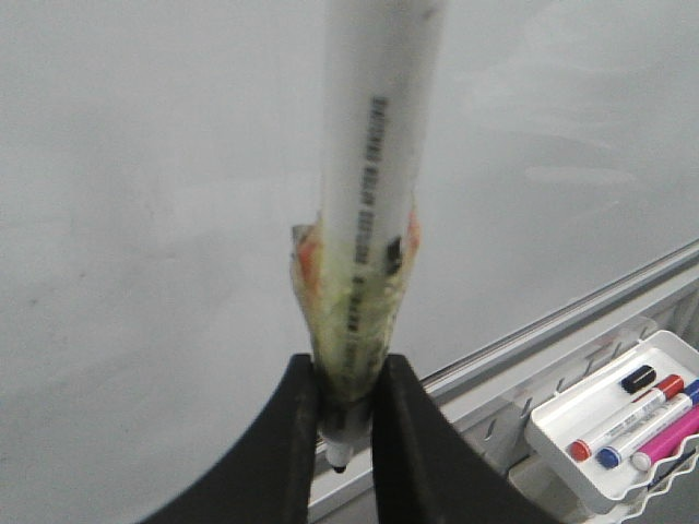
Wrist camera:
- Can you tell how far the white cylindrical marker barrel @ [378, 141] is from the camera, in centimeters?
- Approximately 5.9 centimeters.
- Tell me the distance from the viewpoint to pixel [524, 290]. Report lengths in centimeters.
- Approximately 32.3 centimeters.
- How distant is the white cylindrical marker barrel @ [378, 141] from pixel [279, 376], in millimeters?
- Approximately 190 millimeters.
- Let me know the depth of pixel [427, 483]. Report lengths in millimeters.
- Approximately 70 millimeters.
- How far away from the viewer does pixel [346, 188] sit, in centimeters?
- Approximately 6.5 centimeters.
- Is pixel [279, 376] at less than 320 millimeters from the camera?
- Yes.
